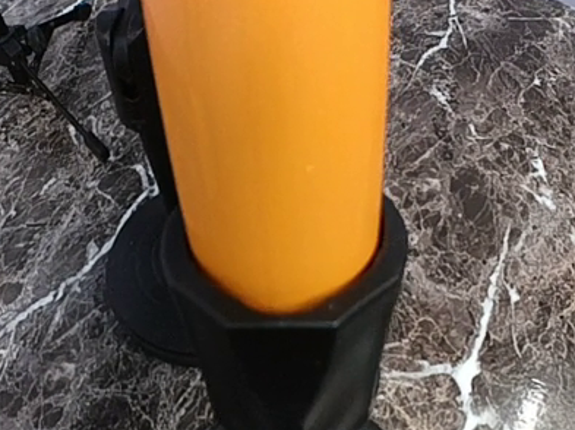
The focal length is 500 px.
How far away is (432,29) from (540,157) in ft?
0.50

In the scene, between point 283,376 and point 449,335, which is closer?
point 283,376

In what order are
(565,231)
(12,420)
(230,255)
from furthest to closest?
(565,231)
(12,420)
(230,255)

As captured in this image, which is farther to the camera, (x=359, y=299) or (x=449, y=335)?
(x=449, y=335)

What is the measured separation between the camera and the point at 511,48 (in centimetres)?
39.2

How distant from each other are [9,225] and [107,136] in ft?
0.31

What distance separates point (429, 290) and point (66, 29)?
389 millimetres

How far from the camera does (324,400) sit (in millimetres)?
77

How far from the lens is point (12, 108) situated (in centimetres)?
36.5

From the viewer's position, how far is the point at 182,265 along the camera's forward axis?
0.254 ft

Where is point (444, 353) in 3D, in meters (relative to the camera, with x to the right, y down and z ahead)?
(0.084, 0.073, 0.252)

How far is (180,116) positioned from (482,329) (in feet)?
0.79

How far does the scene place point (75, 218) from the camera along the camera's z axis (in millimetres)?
304

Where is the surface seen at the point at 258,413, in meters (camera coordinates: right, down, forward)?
(-0.005, 0.033, 0.078)

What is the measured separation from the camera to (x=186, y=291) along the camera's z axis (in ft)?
0.24

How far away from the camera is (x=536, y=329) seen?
0.842 feet

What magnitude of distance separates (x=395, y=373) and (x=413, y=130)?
0.17 meters

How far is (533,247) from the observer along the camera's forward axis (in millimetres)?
285

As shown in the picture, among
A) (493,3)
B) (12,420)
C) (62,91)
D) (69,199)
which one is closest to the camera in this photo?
(12,420)

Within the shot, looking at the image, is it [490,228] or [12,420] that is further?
[490,228]

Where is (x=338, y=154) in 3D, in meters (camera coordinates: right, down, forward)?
(0.006, -0.008, 0.062)

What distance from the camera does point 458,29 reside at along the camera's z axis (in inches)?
15.96

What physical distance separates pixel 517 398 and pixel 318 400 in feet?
0.69
